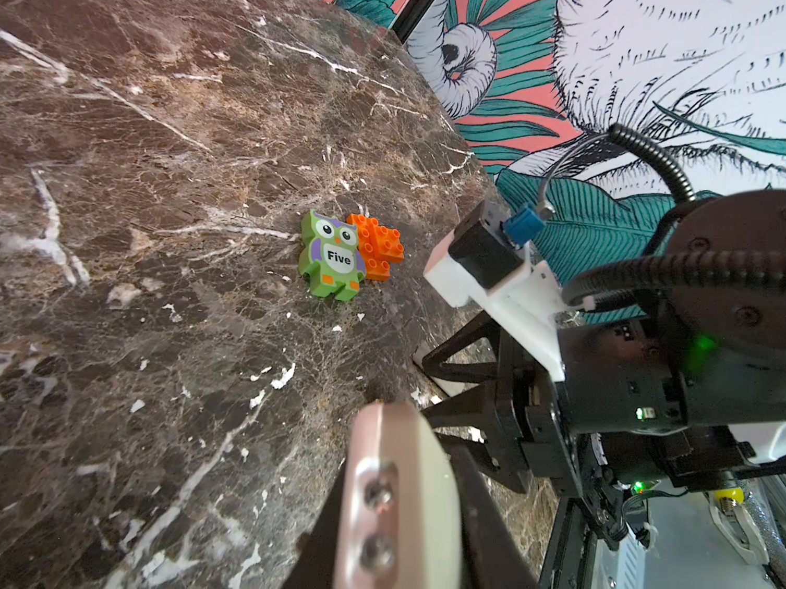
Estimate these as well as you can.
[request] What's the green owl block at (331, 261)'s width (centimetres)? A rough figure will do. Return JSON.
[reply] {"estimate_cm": 5}
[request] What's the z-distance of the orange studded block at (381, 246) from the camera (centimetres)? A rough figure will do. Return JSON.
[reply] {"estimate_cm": 34}
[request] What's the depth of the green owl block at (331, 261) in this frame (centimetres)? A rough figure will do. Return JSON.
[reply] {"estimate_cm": 29}
